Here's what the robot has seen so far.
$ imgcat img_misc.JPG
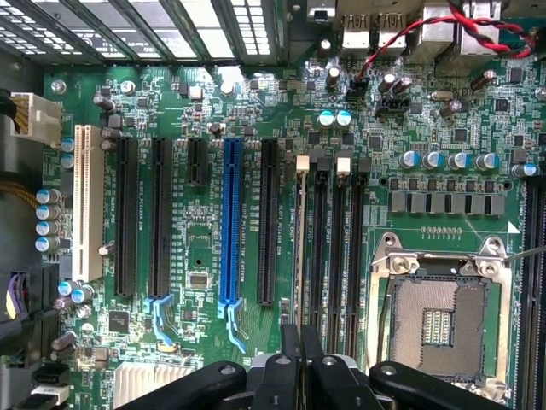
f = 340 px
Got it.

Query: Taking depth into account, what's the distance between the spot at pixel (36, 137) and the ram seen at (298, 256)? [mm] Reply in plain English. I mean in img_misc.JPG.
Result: It comes to 156 mm.
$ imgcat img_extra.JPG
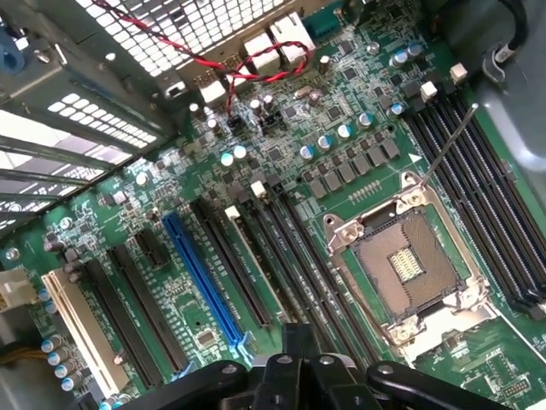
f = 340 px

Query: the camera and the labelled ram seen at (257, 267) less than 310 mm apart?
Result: yes
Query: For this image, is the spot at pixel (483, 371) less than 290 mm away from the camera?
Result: yes
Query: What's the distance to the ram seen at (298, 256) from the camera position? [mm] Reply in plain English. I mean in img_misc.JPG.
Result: 188 mm or so.
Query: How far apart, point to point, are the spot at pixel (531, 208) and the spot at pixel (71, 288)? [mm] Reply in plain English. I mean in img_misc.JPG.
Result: It comes to 261 mm.
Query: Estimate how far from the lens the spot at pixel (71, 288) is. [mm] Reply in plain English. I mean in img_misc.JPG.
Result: Estimated at 191 mm.
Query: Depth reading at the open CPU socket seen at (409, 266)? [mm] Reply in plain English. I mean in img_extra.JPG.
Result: I'd say 212 mm.
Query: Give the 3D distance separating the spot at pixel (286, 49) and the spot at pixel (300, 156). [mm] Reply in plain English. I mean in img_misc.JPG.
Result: Roughly 57 mm in a straight line.
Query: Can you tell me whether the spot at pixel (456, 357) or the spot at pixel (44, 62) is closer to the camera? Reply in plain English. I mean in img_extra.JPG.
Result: The spot at pixel (44, 62), I think.
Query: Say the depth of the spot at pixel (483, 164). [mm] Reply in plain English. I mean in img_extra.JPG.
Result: About 207 mm.
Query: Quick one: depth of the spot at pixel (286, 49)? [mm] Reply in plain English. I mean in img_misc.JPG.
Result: The depth is 176 mm.
